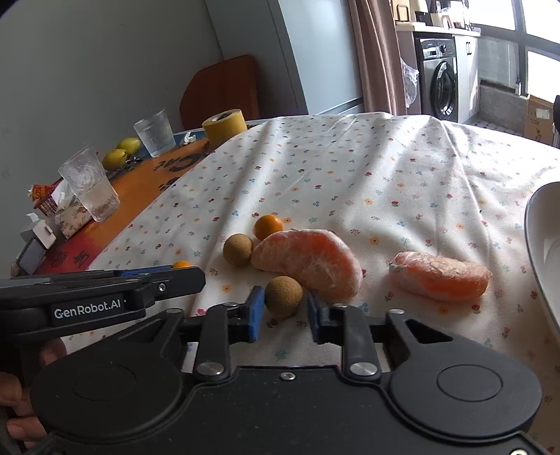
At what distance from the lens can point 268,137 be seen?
0.396 metres

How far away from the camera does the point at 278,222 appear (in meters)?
0.226

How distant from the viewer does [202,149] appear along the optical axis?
0.492 m

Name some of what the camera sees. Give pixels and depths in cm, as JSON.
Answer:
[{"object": "yellow tape roll", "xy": [224, 124], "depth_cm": 44.1}, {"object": "smaller wrapped segment", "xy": [439, 277], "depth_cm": 14.1}, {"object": "large wrapped citrus segment", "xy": [310, 264], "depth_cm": 18.5}, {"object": "brown round fruit", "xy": [284, 295], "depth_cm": 16.6}, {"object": "brown chair", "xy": [219, 88], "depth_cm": 97.5}]

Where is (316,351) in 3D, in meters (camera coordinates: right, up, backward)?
(0.018, -0.074, -0.149)

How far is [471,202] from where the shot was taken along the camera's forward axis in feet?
0.672

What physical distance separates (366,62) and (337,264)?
3.576ft

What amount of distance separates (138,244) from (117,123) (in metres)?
1.021

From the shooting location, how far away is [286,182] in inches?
11.88

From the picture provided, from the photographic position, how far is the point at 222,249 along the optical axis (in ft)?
0.750

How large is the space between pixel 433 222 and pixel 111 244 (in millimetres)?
384

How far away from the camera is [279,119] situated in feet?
1.612

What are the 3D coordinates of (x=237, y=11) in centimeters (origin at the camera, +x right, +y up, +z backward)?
(-20.6, 90.7, -77.9)

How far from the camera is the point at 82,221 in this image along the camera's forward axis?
1.279 feet

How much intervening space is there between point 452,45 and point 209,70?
161.8 cm

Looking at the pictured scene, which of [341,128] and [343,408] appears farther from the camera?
[341,128]

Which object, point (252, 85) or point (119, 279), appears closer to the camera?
point (119, 279)

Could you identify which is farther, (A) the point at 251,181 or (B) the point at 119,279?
(A) the point at 251,181
